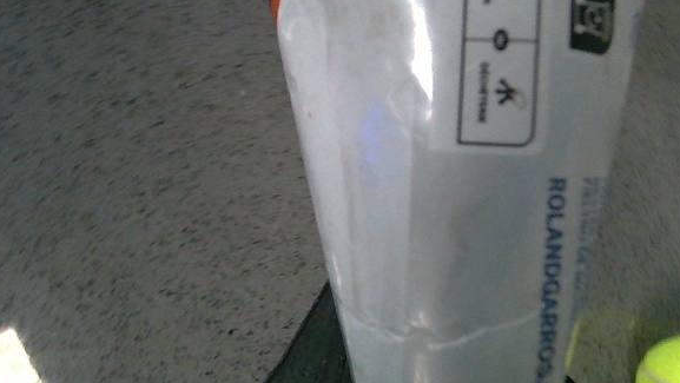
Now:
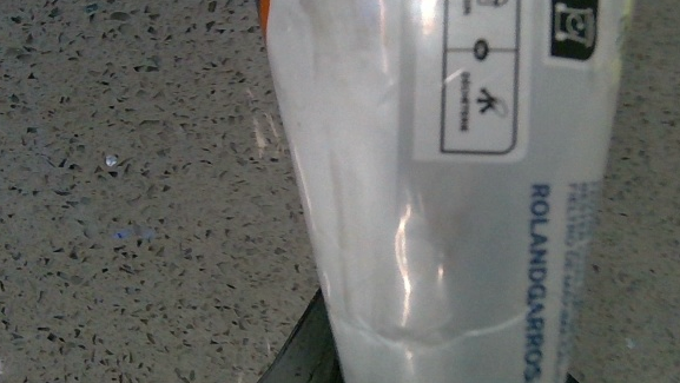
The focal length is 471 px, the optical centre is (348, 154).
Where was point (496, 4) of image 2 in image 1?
moved
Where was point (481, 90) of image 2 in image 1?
moved
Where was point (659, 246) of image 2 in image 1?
hidden
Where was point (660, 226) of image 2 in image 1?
hidden
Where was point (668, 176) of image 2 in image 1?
hidden
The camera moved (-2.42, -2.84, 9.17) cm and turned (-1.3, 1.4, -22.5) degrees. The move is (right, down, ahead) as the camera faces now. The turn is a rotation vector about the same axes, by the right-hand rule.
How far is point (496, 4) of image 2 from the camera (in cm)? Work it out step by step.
In image 1: it moved, so can't triangulate
Depth ≈ 5.3 cm
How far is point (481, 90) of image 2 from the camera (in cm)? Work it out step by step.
In image 1: it moved, so can't triangulate
Depth ≈ 5.4 cm
